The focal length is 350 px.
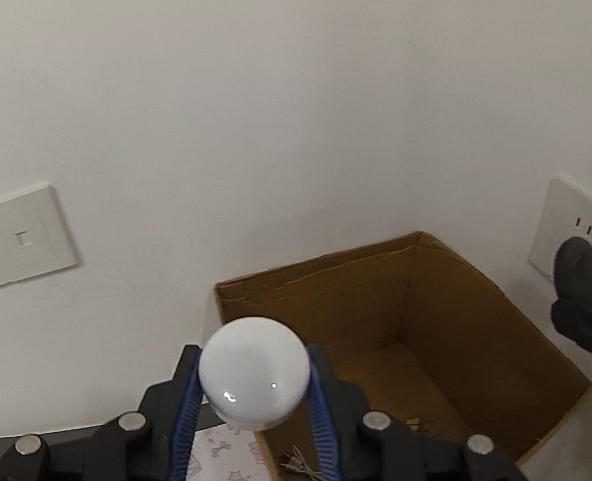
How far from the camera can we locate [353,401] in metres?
0.08

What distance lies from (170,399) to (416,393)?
457mm

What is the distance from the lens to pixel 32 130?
0.22 metres

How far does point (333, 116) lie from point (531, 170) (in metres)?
0.19

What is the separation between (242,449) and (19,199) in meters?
0.40

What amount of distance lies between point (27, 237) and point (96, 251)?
0.233ft

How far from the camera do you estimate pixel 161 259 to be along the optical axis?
327 mm

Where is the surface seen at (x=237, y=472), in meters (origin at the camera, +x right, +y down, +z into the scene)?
(-0.067, 0.293, 0.373)

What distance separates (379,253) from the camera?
16.71 inches

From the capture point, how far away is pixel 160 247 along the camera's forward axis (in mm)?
321

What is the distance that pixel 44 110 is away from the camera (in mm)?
218

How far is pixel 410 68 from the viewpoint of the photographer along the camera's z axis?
0.32 metres

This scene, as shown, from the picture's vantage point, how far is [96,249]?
11.63 inches

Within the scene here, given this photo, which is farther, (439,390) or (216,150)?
(439,390)

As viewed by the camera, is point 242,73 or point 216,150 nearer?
point 242,73

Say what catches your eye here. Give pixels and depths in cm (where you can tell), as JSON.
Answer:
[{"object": "round white bulb", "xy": [254, 380], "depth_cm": 9.6}, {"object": "open cardboard box", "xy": [492, 308], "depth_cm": 33.4}, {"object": "cable", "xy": [303, 464]}]

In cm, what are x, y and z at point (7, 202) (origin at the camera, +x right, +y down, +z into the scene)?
(-25.1, -3.9, 23.3)

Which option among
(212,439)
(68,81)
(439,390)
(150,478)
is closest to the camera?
(150,478)
